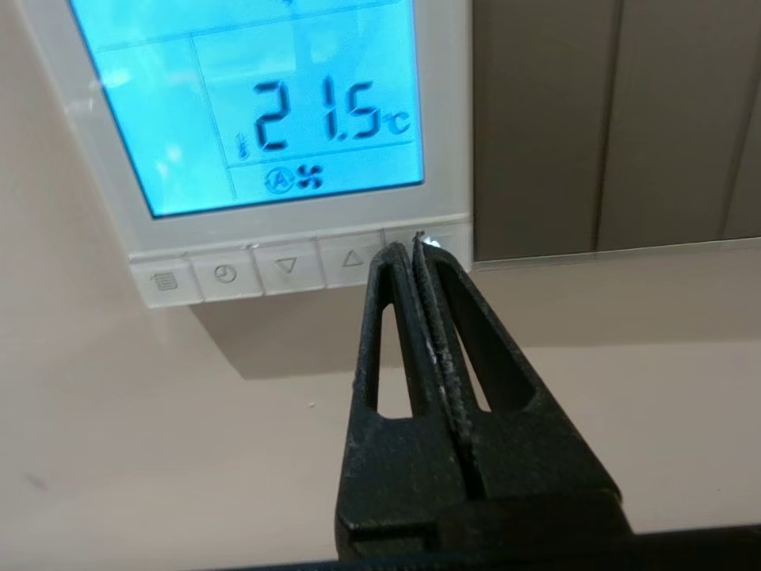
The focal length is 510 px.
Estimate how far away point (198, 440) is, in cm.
19.9
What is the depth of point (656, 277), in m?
0.150
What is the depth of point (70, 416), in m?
0.194
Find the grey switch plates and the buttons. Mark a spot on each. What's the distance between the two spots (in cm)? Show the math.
Grey switch plates: at (659, 119), depth ≈ 11.1 cm
Buttons: at (302, 266), depth ≈ 13.1 cm
Difference in the image plane ≈ 8.6 cm
Depth difference = 13.1 - 11.1 = 2.0 cm
Distance = sqrt(difference in the image plane^2 + depth difference^2) = sqrt(8.6^2 + 2.0^2) = 8.8 cm
